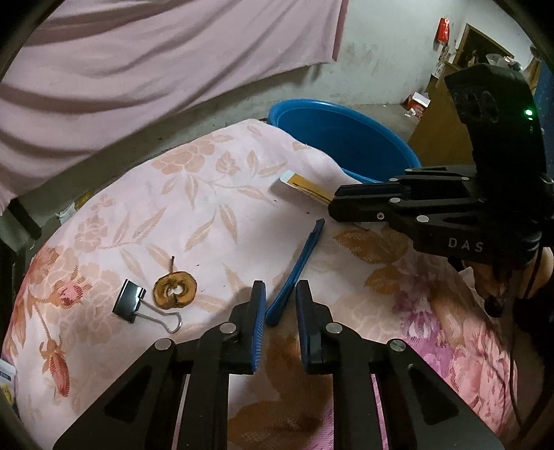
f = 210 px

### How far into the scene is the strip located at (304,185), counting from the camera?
about 6.2 inches

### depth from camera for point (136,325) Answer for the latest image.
about 3.9 inches

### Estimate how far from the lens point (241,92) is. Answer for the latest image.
about 35.0 inches

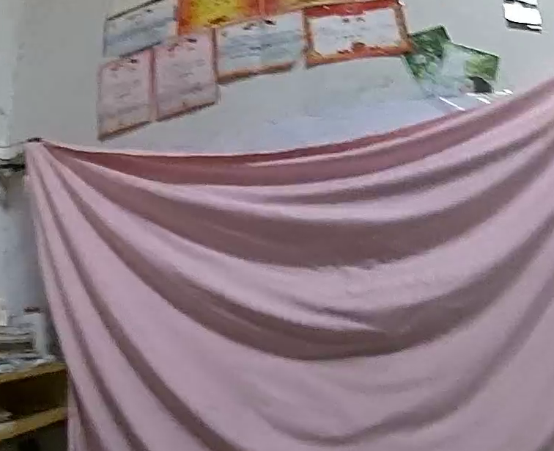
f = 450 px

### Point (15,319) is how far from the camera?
about 44.5 inches

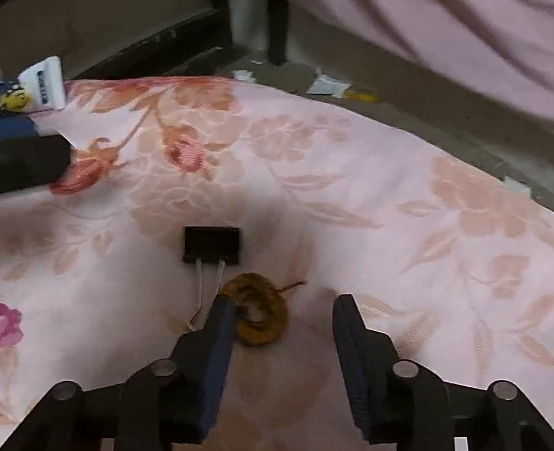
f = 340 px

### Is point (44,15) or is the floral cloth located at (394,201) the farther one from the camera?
point (44,15)

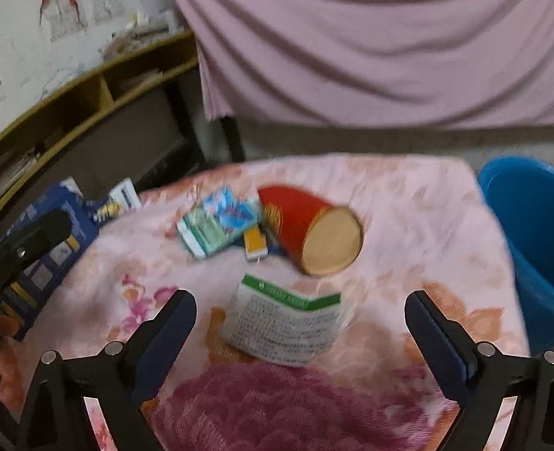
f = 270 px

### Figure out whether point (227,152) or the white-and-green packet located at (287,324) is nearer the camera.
the white-and-green packet located at (287,324)

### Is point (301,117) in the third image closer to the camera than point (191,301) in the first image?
no

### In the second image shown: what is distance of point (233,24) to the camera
about 49.5 inches

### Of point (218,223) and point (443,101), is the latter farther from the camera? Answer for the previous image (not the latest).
yes

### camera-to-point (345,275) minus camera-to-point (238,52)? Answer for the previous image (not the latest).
about -41.9 inches

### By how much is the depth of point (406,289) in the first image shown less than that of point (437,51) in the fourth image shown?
19.0 inches

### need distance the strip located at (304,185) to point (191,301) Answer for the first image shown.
about 4.4 inches

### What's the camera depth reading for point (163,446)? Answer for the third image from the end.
about 37.7 inches

